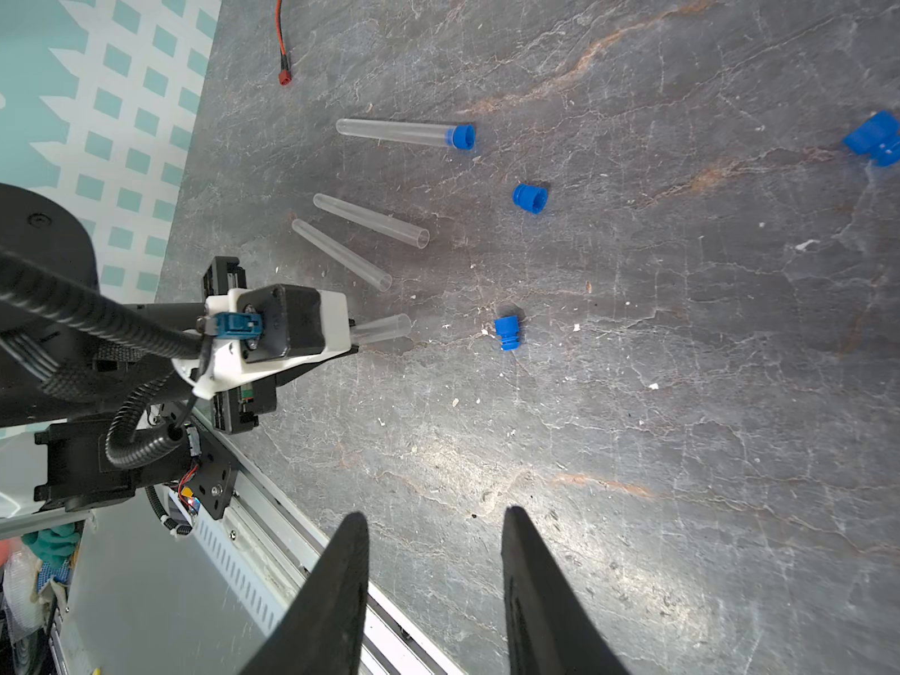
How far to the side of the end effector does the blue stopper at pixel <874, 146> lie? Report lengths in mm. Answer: right 201 mm
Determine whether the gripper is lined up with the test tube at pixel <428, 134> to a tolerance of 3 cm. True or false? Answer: false
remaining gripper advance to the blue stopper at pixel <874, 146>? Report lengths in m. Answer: 0.126 m
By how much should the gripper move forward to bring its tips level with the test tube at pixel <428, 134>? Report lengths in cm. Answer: 29.4 cm
